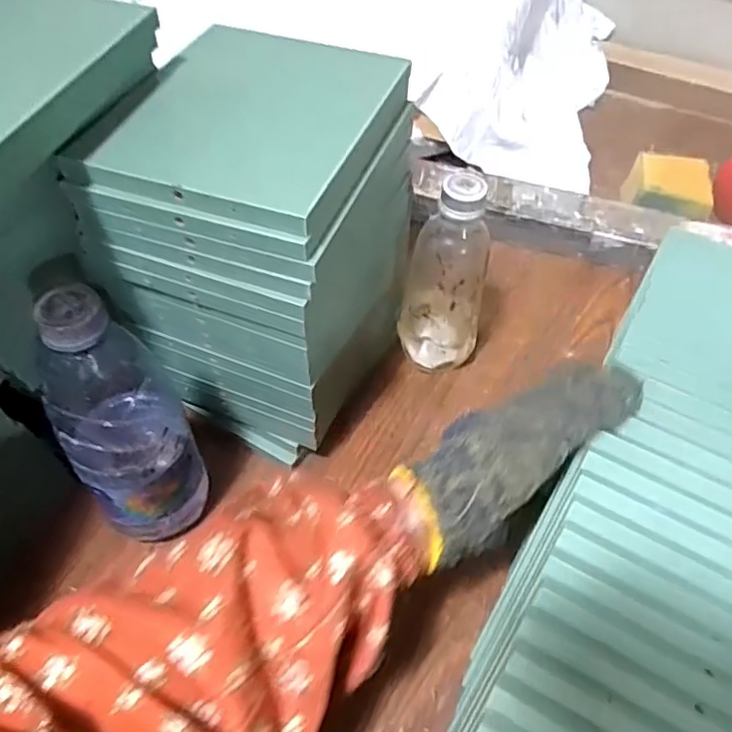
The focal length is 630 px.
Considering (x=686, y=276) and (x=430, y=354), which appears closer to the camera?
(x=686, y=276)

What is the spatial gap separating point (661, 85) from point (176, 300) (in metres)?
0.754

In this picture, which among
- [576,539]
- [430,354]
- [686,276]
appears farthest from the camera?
[430,354]

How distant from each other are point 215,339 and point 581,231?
364mm

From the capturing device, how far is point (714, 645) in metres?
0.263

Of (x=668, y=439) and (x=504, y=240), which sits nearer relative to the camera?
(x=668, y=439)

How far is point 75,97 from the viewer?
327 mm

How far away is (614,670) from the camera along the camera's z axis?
0.256 m

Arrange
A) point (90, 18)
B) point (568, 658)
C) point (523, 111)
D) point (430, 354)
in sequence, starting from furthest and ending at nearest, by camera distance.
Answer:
point (523, 111) > point (90, 18) > point (430, 354) > point (568, 658)

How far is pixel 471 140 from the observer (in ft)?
2.173

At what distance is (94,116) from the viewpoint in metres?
0.346

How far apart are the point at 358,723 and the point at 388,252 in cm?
30.2

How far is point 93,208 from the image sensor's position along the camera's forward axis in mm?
338

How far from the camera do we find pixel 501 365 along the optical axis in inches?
20.78

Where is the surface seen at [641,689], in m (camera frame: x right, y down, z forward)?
(0.110, 0.129, 0.252)

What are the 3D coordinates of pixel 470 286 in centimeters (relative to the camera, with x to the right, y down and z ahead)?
(7.4, -5.7, 45.2)

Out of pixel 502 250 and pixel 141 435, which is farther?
pixel 502 250

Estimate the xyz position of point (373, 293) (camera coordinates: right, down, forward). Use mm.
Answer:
(5, -52, 454)

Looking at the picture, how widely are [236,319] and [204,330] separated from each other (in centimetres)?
3.3

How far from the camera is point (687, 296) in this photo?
0.385 metres

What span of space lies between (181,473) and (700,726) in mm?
292

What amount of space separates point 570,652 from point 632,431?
123 millimetres

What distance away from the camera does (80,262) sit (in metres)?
0.372
